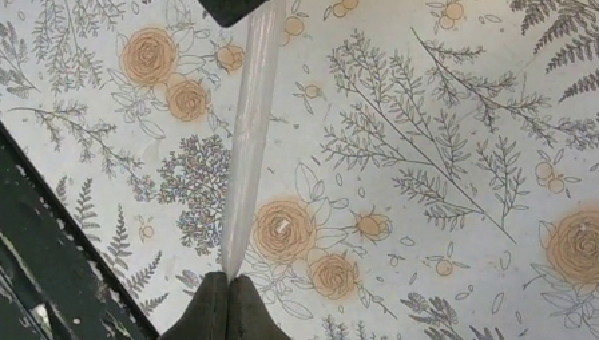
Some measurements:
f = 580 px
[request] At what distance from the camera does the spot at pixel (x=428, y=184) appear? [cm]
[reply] 35.3
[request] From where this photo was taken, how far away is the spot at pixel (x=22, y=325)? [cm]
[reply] 38.4
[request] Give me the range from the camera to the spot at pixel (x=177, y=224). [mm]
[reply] 375
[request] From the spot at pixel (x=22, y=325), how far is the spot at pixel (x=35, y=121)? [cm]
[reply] 14.6
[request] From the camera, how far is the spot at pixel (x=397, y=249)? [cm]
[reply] 35.2
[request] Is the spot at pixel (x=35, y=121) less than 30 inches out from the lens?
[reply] yes
